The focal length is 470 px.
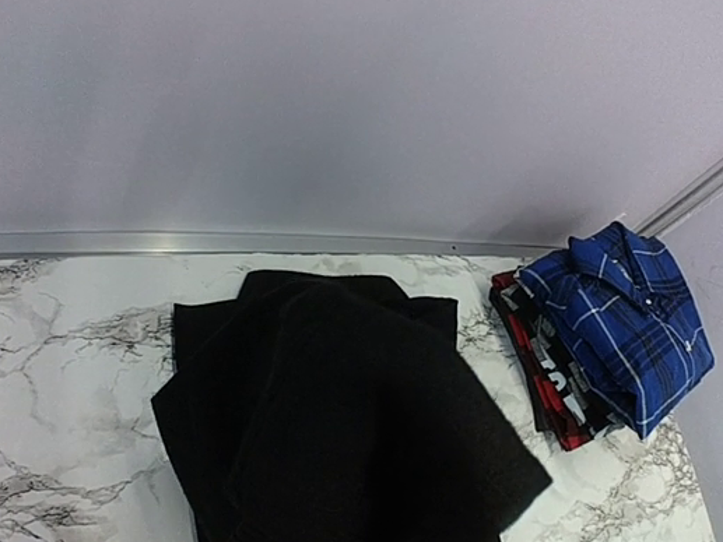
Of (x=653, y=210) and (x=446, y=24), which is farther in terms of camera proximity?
(x=653, y=210)

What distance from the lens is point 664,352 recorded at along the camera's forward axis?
41.9 centimetres

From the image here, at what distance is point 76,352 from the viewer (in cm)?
31.9

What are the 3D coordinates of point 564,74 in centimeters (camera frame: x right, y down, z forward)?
(17.5, -17.3, 36.3)

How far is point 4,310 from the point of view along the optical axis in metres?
0.305

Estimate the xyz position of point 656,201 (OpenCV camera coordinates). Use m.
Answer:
(0.477, -0.117, 0.657)

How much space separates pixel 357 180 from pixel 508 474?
384 millimetres

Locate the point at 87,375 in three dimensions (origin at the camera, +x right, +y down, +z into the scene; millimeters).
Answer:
(-211, 78, 315)

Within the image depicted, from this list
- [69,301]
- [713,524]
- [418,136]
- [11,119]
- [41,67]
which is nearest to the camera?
[41,67]

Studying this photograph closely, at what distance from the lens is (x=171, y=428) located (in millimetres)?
191

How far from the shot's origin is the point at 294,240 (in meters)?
0.474

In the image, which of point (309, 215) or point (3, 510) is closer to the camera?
point (3, 510)

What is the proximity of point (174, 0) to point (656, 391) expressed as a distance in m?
0.502

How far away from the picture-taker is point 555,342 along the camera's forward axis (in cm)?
46.3

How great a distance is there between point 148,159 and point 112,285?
0.111 metres

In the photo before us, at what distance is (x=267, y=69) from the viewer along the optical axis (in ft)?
0.970

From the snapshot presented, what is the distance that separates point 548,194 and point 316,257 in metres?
0.297

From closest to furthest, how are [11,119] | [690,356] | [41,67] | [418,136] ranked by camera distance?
[41,67], [11,119], [418,136], [690,356]

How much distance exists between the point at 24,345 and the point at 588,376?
0.512 m

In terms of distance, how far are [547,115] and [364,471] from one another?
0.419 metres

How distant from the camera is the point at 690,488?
55.0 cm

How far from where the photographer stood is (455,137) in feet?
1.348

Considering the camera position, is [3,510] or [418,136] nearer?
[3,510]
